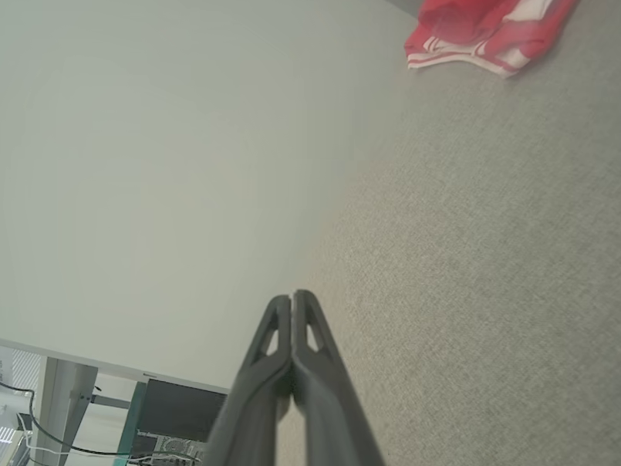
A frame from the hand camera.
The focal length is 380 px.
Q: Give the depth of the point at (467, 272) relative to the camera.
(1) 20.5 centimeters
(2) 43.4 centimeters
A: 1
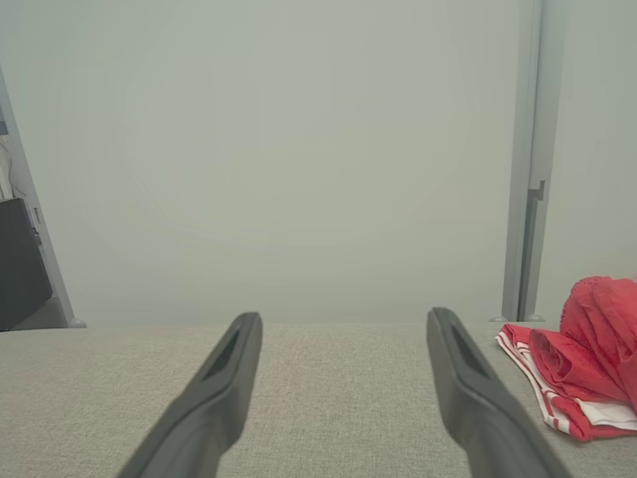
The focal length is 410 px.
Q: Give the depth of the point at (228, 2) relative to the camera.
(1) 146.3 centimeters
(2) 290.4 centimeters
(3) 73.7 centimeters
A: 3
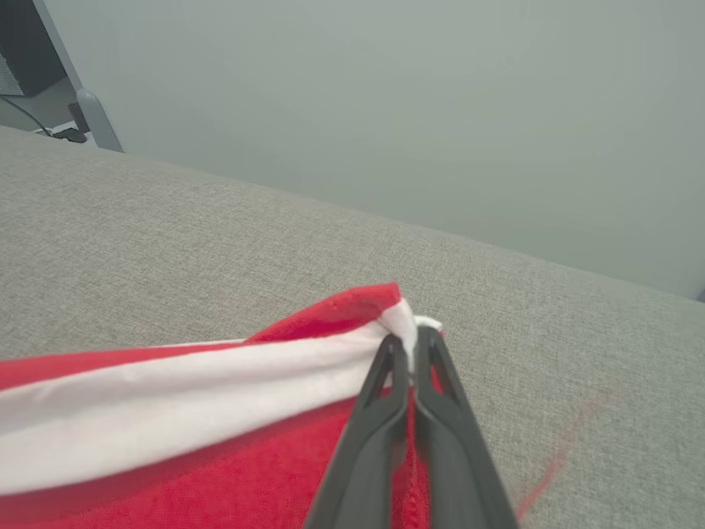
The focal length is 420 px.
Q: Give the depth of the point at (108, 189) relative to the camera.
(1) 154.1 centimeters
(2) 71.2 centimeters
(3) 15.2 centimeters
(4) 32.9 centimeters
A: 4
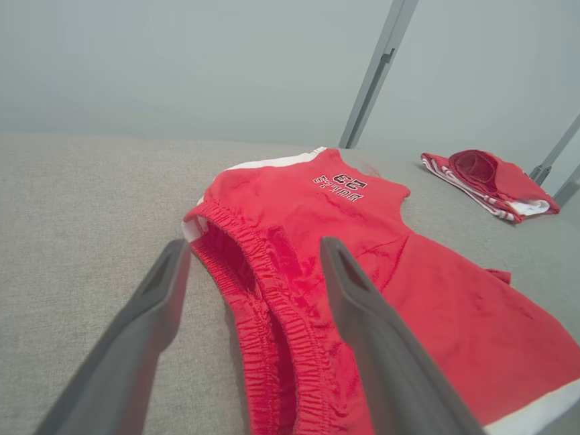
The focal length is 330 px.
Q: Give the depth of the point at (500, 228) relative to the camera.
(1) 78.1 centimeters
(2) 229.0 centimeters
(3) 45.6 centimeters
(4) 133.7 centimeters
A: 3
